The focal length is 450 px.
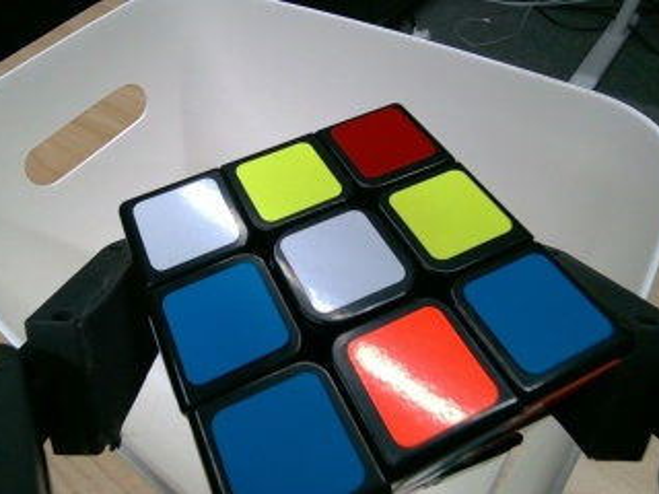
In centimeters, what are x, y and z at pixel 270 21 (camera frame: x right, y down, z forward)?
(-3.0, -11.6, 22.7)

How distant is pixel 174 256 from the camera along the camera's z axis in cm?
7.7

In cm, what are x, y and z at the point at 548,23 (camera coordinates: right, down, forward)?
(74.1, -76.1, 158.4)

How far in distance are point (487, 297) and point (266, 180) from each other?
4.5 centimetres

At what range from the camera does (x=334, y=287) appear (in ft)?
0.245

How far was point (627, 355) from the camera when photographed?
0.232 ft

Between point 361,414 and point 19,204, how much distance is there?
0.239 meters

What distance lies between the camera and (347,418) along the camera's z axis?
0.063m

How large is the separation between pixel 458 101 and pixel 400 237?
141 mm

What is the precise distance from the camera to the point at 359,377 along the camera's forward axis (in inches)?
2.62

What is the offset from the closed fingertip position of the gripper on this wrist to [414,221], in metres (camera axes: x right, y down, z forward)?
(0.017, -0.011, -0.031)

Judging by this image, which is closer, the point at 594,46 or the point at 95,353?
the point at 95,353

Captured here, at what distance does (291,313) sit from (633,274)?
111mm

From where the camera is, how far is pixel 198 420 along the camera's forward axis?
0.204 feet

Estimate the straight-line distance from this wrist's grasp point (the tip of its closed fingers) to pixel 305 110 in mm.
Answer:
168

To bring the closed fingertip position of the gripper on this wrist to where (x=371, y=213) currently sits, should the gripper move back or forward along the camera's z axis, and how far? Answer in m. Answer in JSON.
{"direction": "back", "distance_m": 0.029}

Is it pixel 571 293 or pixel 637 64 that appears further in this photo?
pixel 637 64

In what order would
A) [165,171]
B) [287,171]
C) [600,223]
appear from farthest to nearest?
[165,171] > [600,223] > [287,171]

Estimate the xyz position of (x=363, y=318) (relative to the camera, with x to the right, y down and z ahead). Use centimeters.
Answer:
(0.5, 1.1, 7.3)

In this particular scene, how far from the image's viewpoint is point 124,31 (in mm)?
232

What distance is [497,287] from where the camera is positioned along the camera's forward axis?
75mm

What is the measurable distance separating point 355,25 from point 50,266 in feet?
0.678

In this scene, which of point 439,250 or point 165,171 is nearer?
point 439,250

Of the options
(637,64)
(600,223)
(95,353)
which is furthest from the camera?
(637,64)

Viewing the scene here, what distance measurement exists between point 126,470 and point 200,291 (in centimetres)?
21.6

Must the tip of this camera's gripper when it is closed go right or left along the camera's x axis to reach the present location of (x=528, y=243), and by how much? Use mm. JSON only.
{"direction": "right", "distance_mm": 36}

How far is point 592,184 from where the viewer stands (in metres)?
0.184
